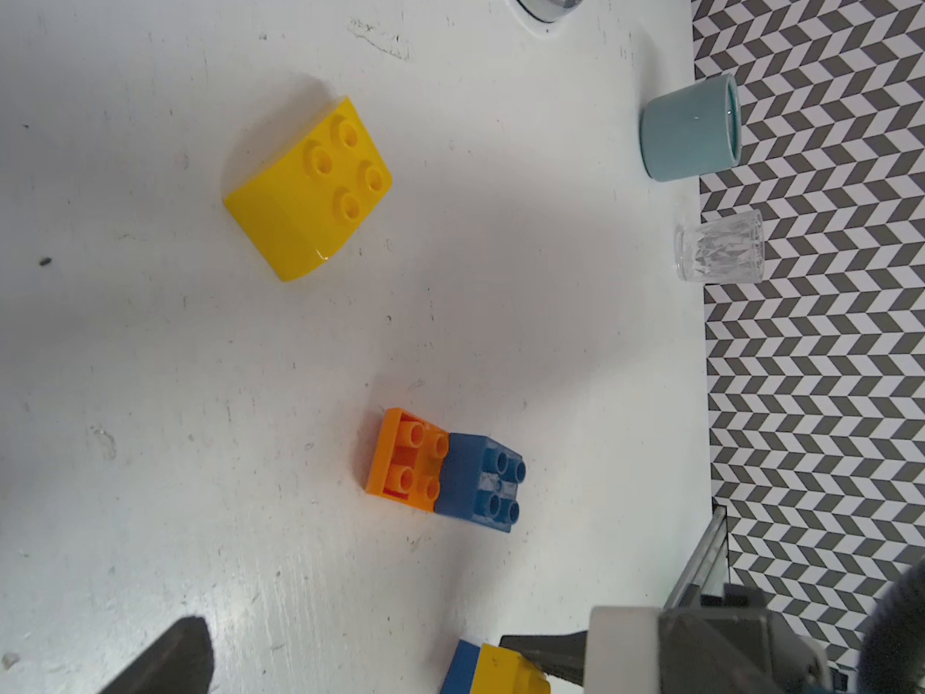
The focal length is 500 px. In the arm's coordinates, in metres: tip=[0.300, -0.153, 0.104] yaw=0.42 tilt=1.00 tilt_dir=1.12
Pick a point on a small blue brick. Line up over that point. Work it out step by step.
Small blue brick: pixel (480, 479)
Where the gripper would land: (187, 538)
Offset right in the image ≈ 0.103 m
Offset up in the image ≈ 0.008 m
Image right, in the arm's axes = (cos(yaw), sin(yaw)) = (cos(0.42), sin(0.42)) = (0.913, 0.408)
Image up, in the arm's axes = (-sin(yaw), cos(yaw)) = (-0.408, 0.913)
Move = offset right × image right + offset up × image up = 0.103 × (0.913, 0.408) + 0.008 × (-0.408, 0.913) = (0.091, 0.049) m
New position = tip + move = (0.300, -0.153) + (0.091, 0.049) = (0.391, -0.104) m
Distance to move = √(0.091² + 0.049²) = 0.103 m
Lined up already (within 0.02 m)? 0.103 ≥ 0.02, so no
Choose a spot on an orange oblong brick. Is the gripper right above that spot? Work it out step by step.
Orange oblong brick: pixel (410, 453)
Where the gripper would land: (187, 538)
Offset right in the image ≈ 0.081 m
Offset up in the image ≈ 0.017 m
Image right, in the arm's axes = (cos(yaw), sin(yaw)) = (cos(0.42), sin(0.42)) = (0.913, 0.408)
Image up, in the arm's axes = (-sin(yaw), cos(yaw)) = (-0.408, 0.913)
Move = offset right × image right + offset up × image up = 0.081 × (0.913, 0.408) + 0.017 × (-0.408, 0.913) = (0.067, 0.049) m
New position = tip + move = (0.300, -0.153) + (0.067, 0.049) = (0.367, -0.104) m
Distance to move = √(0.067² + 0.049²) = 0.083 m
Lined up (within 0.02 m)? 0.083 ≥ 0.02, so no
